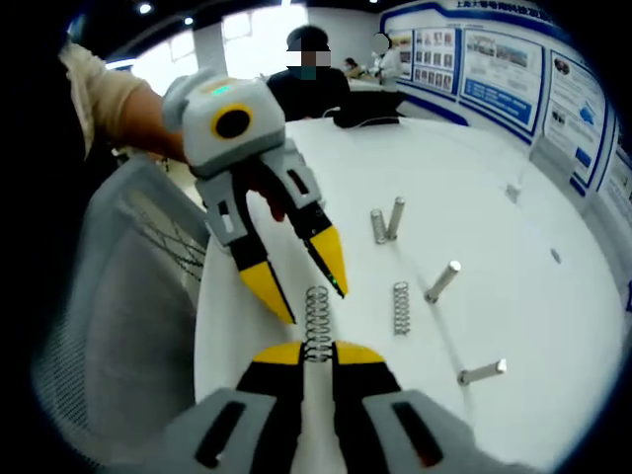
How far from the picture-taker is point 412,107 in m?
2.823

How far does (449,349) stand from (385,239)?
0.149 metres

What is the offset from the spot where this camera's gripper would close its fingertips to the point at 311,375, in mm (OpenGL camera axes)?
(-11, -50, -27)

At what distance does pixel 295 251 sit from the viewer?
0.243 meters

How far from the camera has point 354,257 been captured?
233 millimetres

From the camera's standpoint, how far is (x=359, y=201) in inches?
11.76

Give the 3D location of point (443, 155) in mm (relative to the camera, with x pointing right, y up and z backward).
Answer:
(312, 223, -419)

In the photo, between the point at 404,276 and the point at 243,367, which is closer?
the point at 243,367

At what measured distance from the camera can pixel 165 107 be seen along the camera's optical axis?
0.087 metres

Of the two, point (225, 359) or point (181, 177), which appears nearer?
point (225, 359)

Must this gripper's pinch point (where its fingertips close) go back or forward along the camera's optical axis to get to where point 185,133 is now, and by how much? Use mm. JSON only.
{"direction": "back", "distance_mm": 29}

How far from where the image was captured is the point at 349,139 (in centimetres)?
47.1

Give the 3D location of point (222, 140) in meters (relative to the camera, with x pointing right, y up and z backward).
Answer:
(-0.064, 0.069, -0.115)

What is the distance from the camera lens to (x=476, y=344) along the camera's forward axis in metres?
0.149

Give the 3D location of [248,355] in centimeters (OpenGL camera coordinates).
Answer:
(-6.6, -10.2, -16.5)

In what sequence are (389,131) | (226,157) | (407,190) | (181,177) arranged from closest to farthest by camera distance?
(226,157)
(407,190)
(389,131)
(181,177)

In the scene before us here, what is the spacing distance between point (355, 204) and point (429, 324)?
0.190 metres

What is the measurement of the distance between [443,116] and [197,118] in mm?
3332

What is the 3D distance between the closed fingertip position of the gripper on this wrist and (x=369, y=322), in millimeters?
72

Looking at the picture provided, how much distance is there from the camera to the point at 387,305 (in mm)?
191

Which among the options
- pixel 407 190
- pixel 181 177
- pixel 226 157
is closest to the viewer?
pixel 226 157

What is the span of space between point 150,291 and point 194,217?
126 mm

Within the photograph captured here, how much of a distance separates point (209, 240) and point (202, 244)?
3.0 cm

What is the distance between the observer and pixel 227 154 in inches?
5.11

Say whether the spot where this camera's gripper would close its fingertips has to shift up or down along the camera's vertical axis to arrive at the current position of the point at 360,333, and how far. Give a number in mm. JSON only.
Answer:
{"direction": "down", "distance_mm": 19}

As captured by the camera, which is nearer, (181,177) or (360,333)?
(360,333)
